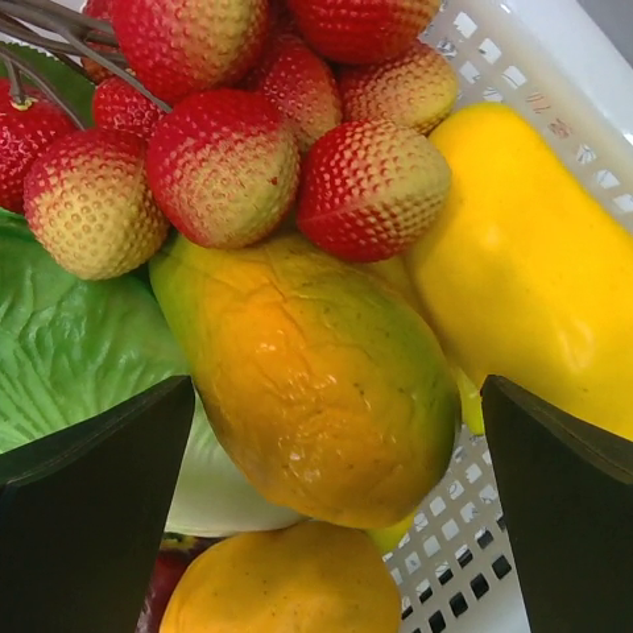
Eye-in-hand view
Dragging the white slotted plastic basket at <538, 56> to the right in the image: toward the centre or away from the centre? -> away from the centre
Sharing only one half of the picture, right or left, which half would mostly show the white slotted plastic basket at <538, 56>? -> right
